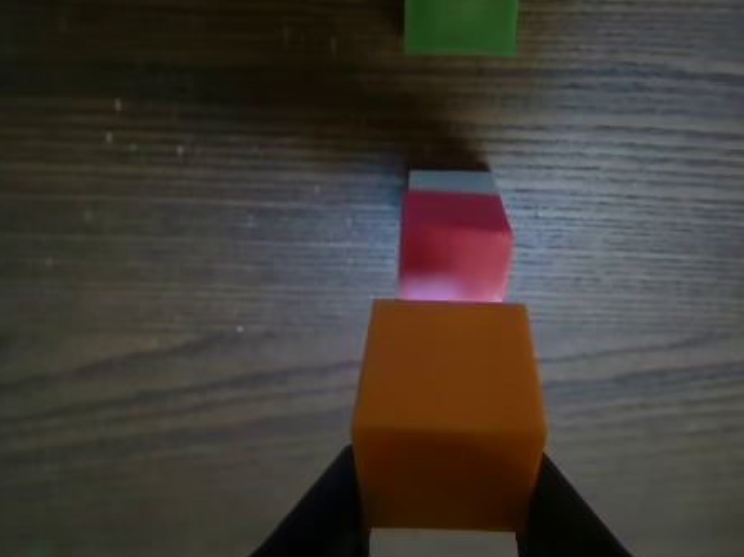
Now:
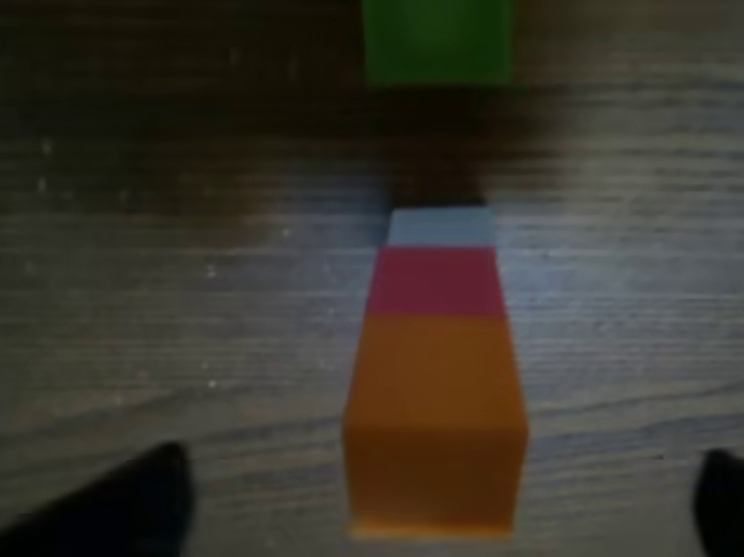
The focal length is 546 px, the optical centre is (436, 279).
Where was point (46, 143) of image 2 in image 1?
[119, 102]
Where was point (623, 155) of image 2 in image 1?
[601, 130]
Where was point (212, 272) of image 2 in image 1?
[250, 223]
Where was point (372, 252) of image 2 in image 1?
[389, 209]
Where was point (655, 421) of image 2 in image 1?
[627, 372]
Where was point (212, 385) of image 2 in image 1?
[239, 329]
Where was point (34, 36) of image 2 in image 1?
[122, 10]
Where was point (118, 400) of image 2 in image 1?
[152, 342]
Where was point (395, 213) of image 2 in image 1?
[412, 174]
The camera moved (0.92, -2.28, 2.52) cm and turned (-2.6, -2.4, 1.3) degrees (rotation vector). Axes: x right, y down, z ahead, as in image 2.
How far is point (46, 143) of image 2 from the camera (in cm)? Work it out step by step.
In image 1: (119, 102)
Lens distortion: small
Without the rotation = (119, 102) rotated by (2.6, 2.4, -1.3) degrees = (140, 86)
Parallax in x = 140 - 46 = 94 px
Pixels from centre = 140 - 436 = -296 px
Depth = (focal length * move right - pixels from centre * move ahead) / parallax = (546 * 0.92 - (-296) * 2.52) / 94 = (502.32 - (-745.92)) / 94 = 1248.24 / 94 = 13.3 cm
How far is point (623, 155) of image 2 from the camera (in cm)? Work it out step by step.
In image 1: (601, 130)
Lens distortion: small
Without the rotation = (601, 130) rotated by (2.6, 2.4, -1.3) degrees = (625, 97)
Parallax in y = 97 - 155 = -58 px
Pixels from centre = 97 - 279 = -182 px
Depth = (focal length * move down - pixels from centre * move ahead) / parallax = (546 * (-2.28) - (-182) * 2.52) / (-58) = (-1244.88 - (-458.64)) / (-58) = -786.24 / (-58) = 13.6 cm
